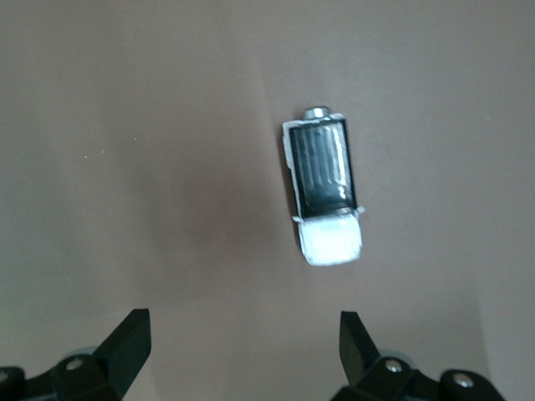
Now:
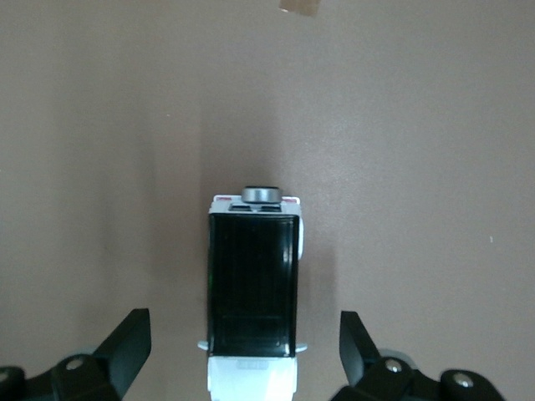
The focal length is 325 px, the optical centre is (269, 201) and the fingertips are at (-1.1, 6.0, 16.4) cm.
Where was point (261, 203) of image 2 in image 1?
[316, 118]
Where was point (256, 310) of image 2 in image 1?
[329, 184]
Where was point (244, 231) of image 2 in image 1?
[310, 136]
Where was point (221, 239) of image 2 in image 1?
[298, 143]
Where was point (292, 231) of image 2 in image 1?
[342, 129]
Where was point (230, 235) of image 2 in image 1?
[304, 139]
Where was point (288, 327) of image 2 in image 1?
[350, 193]
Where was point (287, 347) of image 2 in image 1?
[351, 205]
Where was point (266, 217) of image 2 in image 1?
[322, 123]
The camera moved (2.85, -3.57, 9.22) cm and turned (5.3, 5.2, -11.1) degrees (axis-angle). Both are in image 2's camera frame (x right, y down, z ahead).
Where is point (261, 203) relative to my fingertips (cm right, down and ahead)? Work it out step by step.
In image 1: (316, 118)
Lens distortion: small
With the camera's turn undone = (316, 118) rotated by (-5.3, -5.2, 11.1) degrees = (298, 157)
Disparity in y = 157 - 203 = -46 px
Pixels from centre = 157 - 201 = -44 px
Depth = (focal length * move down - pixels from centre * move ahead) / disparity = (325 * (-3.57) - (-44) * 9.22) / (-46) = (-1160.25 - (-405.68)) / (-46) = -754.57 / (-46) = 16.4 cm
Right of the camera = (x - centre x) * depth / focal length = (261 - 269) * 16.4 / 325 = -0.4 cm
Down from the camera = (y - centre y) * depth / focal length = (203 - 201) * 16.4 / 325 = 0.1 cm
Offset = (right, down, depth) - fingertips = (-0.4, 0.1, 16.4) - (-1.1, 6.0, 16.4) = (0.7, -5.9, 0.0) cm
If I closed now, would that point be between the fingertips? no
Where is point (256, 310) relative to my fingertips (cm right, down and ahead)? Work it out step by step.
In image 1: (329, 184)
Lens distortion: small
With the camera's turn undone = (329, 184) rotated by (-5.3, -5.2, 11.1) degrees = (298, 223)
Disparity in y = 223 - 310 = -87 px
Pixels from centre = 223 - 201 = 22 px
Depth = (focal length * move down - pixels from centre * move ahead) / disparity = (325 * (-3.57) - 22 * 9.22) / (-87) = (-1160.25 - 202.84) / (-87) = -1363.09 / (-87) = 15.7 cm
Right of the camera = (x - centre x) * depth / focal length = (256 - 269) * 15.7 / 325 = -0.6 cm
Down from the camera = (y - centre y) * depth / focal length = (310 - 201) * 15.7 / 325 = 5.3 cm
Offset = (right, down, depth) - fingertips = (-0.6, 5.3, 15.7) - (-1.1, 6.0, 16.4) = (0.5, -0.7, -0.7) cm
If I closed now, would that point be between the fingertips? yes
